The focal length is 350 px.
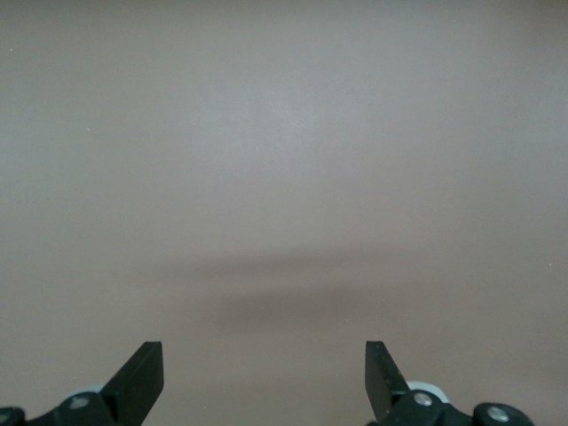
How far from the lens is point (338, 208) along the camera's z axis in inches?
23.47

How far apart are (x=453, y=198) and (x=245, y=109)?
39.1cm

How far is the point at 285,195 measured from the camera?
591 mm

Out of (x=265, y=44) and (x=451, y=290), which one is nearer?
(x=265, y=44)

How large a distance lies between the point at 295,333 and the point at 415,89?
47.2 centimetres

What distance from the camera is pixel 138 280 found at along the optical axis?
60.1 cm

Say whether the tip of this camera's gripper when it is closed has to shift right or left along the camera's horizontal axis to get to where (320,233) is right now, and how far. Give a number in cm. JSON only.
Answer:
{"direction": "right", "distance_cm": 7.0}

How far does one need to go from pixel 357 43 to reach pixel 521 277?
50.5cm

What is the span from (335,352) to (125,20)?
2.198ft

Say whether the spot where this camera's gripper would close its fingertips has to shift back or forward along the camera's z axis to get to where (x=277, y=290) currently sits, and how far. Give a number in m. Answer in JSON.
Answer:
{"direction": "forward", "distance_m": 0.445}

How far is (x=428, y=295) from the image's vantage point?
0.617m

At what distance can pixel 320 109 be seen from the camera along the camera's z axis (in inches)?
22.73

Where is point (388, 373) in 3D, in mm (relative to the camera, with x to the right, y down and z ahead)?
(35, 55, 119)

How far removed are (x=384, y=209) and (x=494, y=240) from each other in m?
0.209

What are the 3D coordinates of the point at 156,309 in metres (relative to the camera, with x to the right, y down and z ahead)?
(-0.231, 0.164, 0.608)

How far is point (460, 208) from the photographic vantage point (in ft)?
1.974

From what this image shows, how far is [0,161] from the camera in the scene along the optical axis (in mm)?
573

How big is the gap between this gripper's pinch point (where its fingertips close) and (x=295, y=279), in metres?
0.447

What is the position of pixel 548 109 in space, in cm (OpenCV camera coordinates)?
(45.0, -18.5, 58.7)

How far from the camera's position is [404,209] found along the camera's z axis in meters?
0.600

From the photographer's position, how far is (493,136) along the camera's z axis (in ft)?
1.934

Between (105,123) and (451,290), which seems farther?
(451,290)

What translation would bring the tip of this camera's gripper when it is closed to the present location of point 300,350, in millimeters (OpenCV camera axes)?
(35, 179, 458)

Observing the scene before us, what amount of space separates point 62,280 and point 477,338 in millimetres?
755
